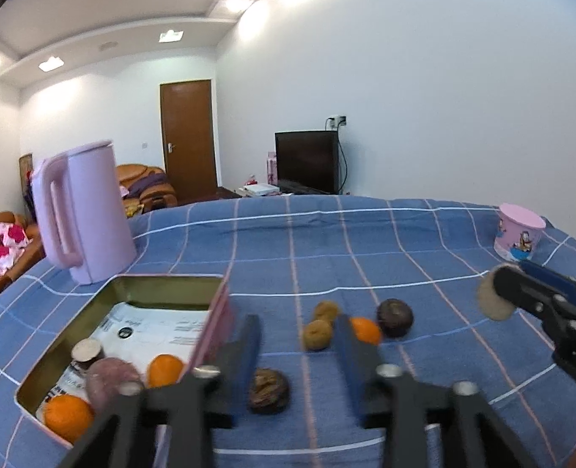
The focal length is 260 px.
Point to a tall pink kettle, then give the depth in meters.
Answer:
[80, 213], 0.291 meters

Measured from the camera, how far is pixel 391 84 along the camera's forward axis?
4.003 feet

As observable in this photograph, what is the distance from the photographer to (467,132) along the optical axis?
0.93 metres

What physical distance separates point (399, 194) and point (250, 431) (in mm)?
1467

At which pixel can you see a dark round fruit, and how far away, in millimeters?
(395, 317), 214 millimeters

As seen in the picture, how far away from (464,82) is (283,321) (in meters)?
1.31

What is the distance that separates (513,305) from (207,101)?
15.259 feet

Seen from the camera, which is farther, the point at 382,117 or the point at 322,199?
the point at 382,117

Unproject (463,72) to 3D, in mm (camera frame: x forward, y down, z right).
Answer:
(837, -794, 810)

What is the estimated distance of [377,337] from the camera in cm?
18.9

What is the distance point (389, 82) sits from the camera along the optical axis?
4.037 ft

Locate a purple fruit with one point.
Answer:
(112,378)

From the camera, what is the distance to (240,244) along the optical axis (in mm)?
406

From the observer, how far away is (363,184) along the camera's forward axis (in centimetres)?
161.9

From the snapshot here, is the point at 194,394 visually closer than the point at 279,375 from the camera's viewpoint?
Yes

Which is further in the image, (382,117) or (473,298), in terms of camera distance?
(382,117)

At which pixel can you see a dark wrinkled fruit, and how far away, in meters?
(268, 391), 0.150 meters

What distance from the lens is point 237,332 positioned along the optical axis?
23.4cm

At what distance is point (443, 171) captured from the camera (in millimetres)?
1097

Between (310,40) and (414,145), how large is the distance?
1296 millimetres

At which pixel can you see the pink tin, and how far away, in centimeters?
(220, 306), 21.2 centimeters

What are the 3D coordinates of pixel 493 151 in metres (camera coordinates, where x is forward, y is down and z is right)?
(0.835, -0.393, 0.897)
